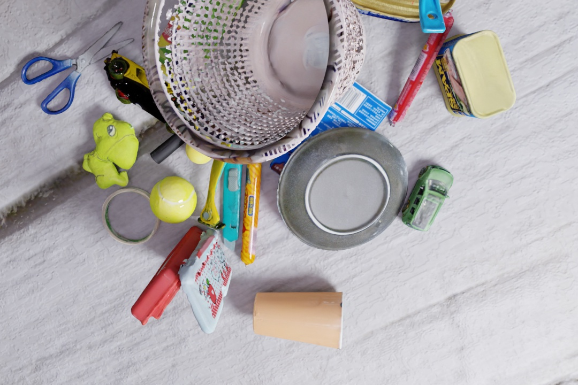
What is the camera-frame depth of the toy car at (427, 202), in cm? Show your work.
Edges: (441, 167), (413, 228)
Physical size across the view ≈ 9.0 cm
Apparent size = √((441 - 413)² + (228 - 167)²) = 67 px
Focal length ≈ 490 px
Distance from the camera = focal length · physical size / apparent size = 490 · 9.0 / 67 = 65.8 cm
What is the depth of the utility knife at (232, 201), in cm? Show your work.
Edges: (232, 163), (232, 250)
Physical size across the view ≈ 12.2 cm
Apparent size = 250 - 163 = 87 px
Distance from the camera = focal length · physical size / apparent size = 490 · 12.2 / 87 = 68.7 cm
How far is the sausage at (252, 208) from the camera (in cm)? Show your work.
Edges: (254, 163), (247, 264)
Physical size across the view ≈ 14.3 cm
Apparent size = √((254 - 247)² + (264 - 163)²) = 101 px
Distance from the camera = focal length · physical size / apparent size = 490 · 14.3 / 101 = 69.4 cm
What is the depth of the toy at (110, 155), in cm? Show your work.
Edges: (121, 120), (100, 188)
Physical size across the view ≈ 10.0 cm
Apparent size = √((121 - 100)² + (188 - 120)²) = 71 px
Distance from the camera = focal length · physical size / apparent size = 490 · 10.0 / 71 = 69.0 cm
